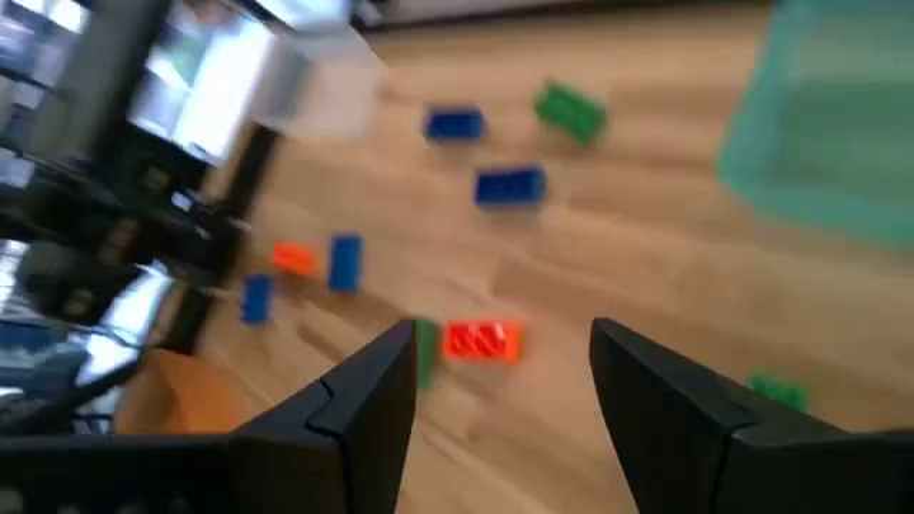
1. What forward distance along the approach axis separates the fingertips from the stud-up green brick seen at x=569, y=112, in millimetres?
329 mm more.
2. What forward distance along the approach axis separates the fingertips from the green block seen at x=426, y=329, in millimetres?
297 mm more.
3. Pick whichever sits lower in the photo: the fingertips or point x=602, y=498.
In the photo, point x=602, y=498 appears lower than the fingertips.
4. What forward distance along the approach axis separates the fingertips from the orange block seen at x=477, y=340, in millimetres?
251 mm more.
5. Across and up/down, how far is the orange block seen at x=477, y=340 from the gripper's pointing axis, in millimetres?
Move the gripper 1 mm left and 149 mm down.
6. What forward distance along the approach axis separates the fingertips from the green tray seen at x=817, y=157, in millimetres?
210 mm more.
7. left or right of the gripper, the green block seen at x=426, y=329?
Left, judging by the image.
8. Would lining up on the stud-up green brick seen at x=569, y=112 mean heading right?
Yes
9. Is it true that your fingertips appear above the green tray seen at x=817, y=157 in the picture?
No.
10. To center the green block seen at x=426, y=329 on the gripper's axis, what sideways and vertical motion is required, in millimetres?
To center the green block seen at x=426, y=329 on the tool axis, the gripper moves 49 mm left and 164 mm down.
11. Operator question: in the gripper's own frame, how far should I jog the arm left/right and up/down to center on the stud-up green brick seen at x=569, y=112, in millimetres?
It's 79 mm right and 33 mm up.
